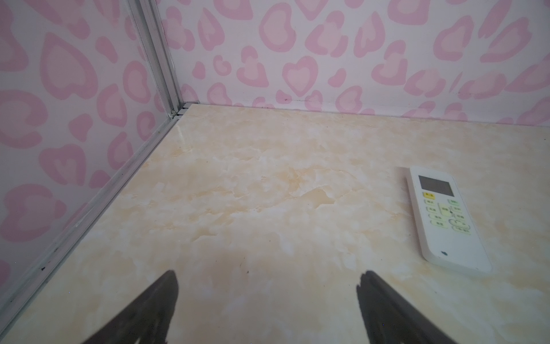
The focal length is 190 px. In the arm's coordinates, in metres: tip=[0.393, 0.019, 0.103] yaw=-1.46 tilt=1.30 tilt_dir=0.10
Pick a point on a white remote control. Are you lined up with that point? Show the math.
White remote control: pixel (451, 245)
Going straight down, the gripper lands at: (263, 330)
Error right in the picture ≈ 0.190 m
Error up in the picture ≈ 0.059 m
Picture right, in the arm's axes = (cos(yaw), sin(yaw)) = (cos(-1.46), sin(-1.46)) = (0.111, -0.994)
Picture up, in the arm's axes = (-sin(yaw), cos(yaw)) = (0.994, 0.111)
Move = error right · picture right + error up · picture up = 0.190 · (0.111, -0.994) + 0.059 · (0.994, 0.111) = (0.080, -0.182) m
Goal = tip + move = (0.393, 0.019) + (0.080, -0.182) = (0.473, -0.163) m
Distance to move = √(0.080² + (-0.182)²) = 0.199 m
Lined up (within 0.02 m)? 0.199 ≥ 0.02, so no
